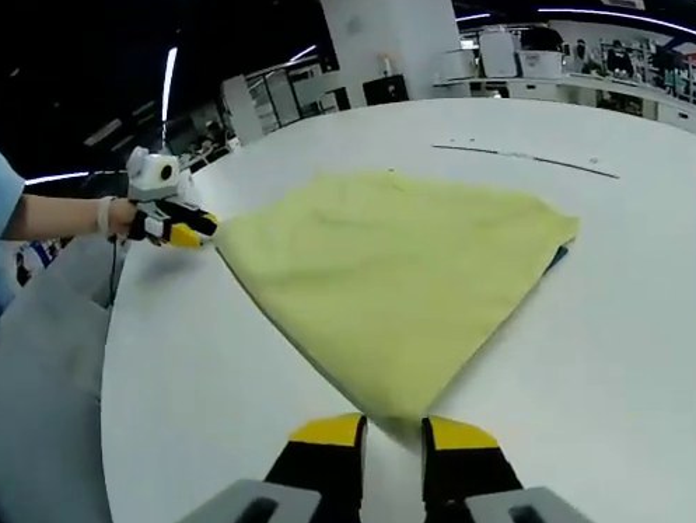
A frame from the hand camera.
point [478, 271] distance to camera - 17cm.
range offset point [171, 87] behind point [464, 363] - 404cm.
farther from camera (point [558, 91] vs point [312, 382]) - Point [558, 91].
